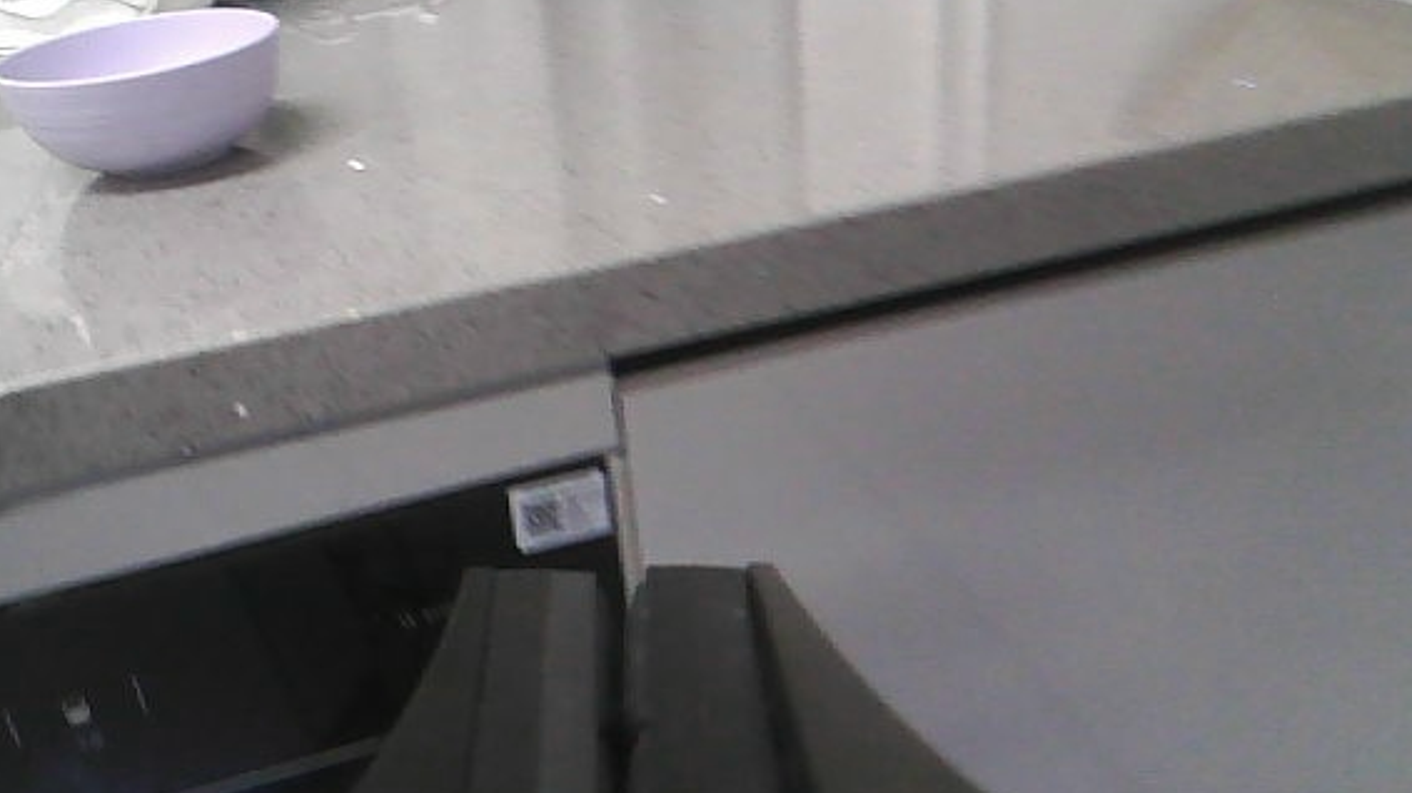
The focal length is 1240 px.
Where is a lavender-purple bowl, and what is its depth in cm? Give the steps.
Position in the image: (150, 93)
Endpoints: (17, 122), (274, 71)
Size in pixels = sqrt((274 - 17)^2 + (122 - 71)^2) = 262 px
Actual size ≈ 11.6 cm
Distance from the camera = focal length * actual size / size in pixels = 1240 * 11.6 / 262 = 54.9 cm
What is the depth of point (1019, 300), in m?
0.523
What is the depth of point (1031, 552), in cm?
58.4
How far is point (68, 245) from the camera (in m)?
0.528
